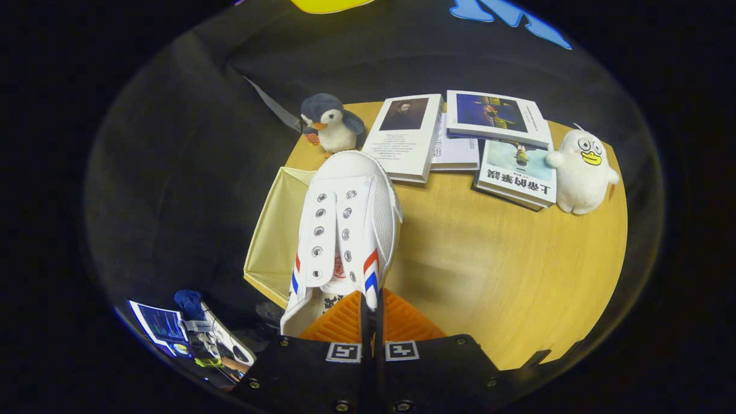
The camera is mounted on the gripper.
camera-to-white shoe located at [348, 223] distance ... 13.7 centimetres
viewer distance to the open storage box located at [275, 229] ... 40.5 centimetres
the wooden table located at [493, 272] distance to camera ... 32.3 centimetres
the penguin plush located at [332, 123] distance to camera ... 43.0 centimetres
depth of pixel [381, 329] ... 8.3 centimetres
